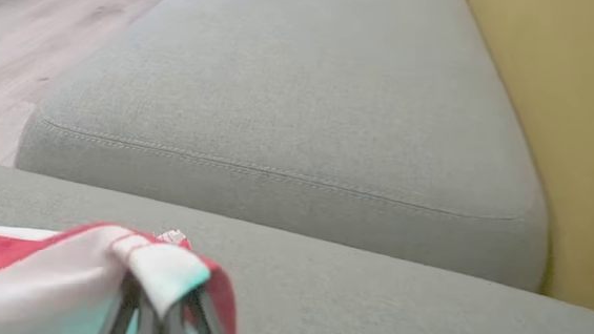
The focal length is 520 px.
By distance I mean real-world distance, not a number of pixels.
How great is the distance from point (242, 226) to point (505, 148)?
0.342m

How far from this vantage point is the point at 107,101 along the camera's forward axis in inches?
21.77

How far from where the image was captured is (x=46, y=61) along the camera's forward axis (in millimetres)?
1469

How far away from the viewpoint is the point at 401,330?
31.4 centimetres

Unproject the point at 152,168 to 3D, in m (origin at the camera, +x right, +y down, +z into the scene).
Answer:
(-0.147, 0.000, 0.529)

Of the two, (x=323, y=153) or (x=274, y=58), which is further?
(x=274, y=58)

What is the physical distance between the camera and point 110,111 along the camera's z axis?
544 mm

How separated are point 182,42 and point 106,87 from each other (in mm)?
150

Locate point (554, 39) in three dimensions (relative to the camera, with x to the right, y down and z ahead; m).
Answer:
(0.307, -0.153, 0.760)

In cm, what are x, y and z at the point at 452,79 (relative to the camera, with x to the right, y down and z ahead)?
(18.7, -10.6, 74.1)

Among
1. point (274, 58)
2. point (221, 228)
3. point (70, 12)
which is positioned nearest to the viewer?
point (221, 228)

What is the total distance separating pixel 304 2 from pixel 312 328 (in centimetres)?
71.3

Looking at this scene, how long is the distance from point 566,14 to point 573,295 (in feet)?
1.241

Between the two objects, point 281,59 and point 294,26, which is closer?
point 281,59

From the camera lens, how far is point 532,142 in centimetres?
69.9

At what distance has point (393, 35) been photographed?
0.842 meters

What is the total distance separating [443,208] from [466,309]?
0.192m

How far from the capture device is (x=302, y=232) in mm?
536

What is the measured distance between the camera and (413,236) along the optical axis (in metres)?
0.535

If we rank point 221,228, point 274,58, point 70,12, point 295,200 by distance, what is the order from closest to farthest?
1. point 221,228
2. point 295,200
3. point 274,58
4. point 70,12

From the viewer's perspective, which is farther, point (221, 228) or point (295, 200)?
point (295, 200)

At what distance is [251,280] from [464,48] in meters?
0.645

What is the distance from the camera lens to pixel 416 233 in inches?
21.05
